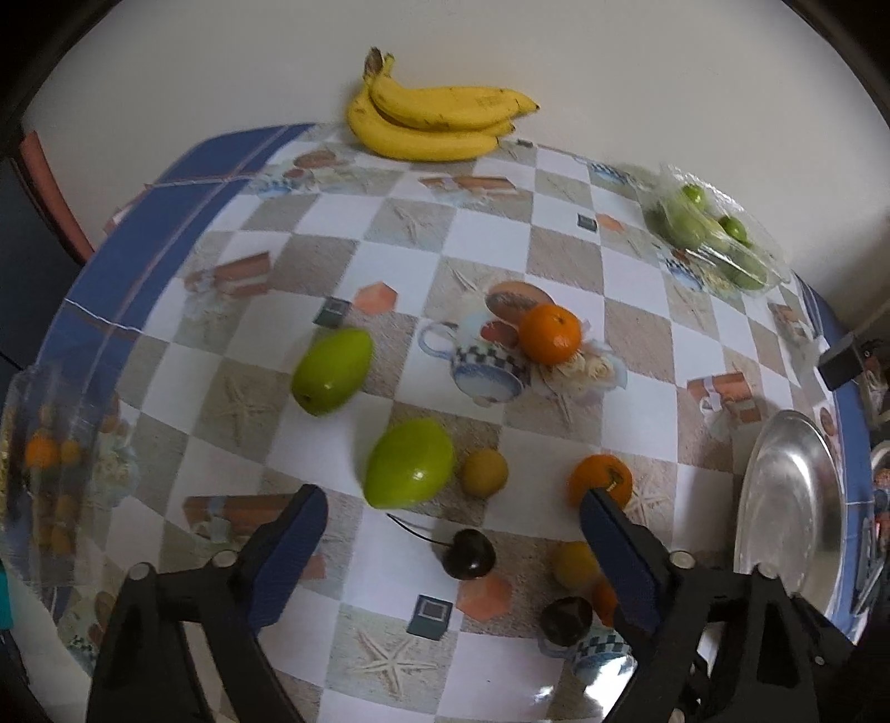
**Question:** xyz of the green mango relative to the camera, in cm, axes x right, y up, z backward.
**Answer:** -1.9, -3.5, -15.6

**Question:** Identify the dark plum and give its position relative to the camera as x, y, z in cm, using the axes x right, y up, z backward.
**Answer:** 1.0, -8.0, -15.5

